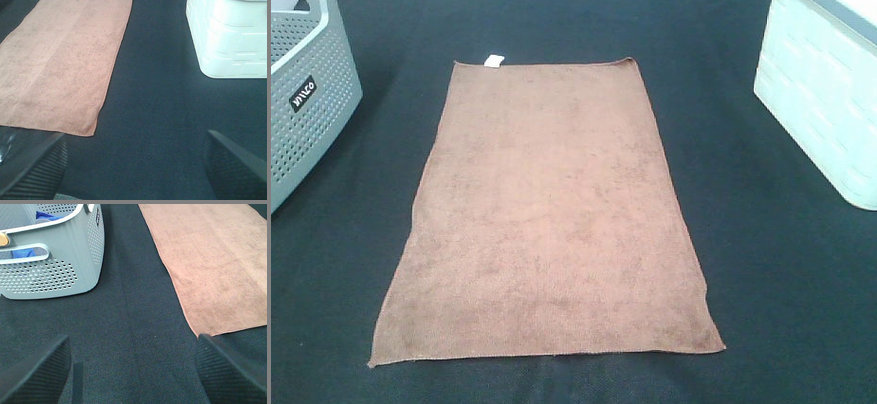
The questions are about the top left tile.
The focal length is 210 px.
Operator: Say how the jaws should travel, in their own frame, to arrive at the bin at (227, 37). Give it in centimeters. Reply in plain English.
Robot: To touch the bin at (227, 37), the robot must shift its gripper 15.8 cm right, 3.4 cm up and 24.7 cm forward.
